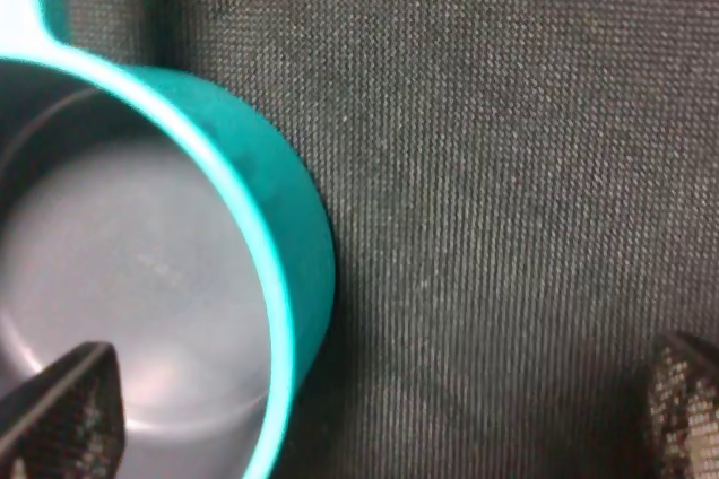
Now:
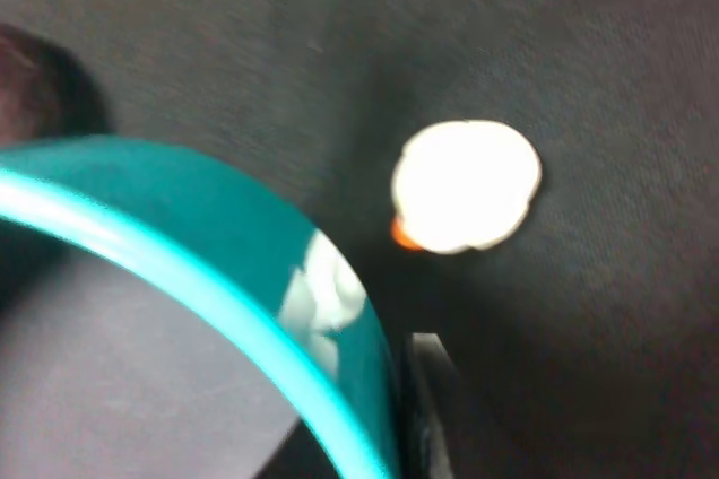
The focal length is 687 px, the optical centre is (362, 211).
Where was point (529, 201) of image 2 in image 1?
out of view
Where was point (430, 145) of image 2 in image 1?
out of view
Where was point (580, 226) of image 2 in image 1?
out of view
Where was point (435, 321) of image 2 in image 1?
out of view
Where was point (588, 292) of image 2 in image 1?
out of view
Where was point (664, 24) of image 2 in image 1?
out of view
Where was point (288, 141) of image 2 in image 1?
out of view
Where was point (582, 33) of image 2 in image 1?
out of view
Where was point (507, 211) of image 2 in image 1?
out of view
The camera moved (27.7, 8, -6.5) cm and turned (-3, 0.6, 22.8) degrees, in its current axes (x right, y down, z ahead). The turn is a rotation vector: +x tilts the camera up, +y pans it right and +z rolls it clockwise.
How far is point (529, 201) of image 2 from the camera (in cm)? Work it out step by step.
Same point in image 1: out of view, so can't triangulate
Estimated depth ≈ 25.5 cm
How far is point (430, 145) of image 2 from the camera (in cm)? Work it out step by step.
Same point in image 1: out of view, so can't triangulate
Estimated depth ≈ 22.7 cm
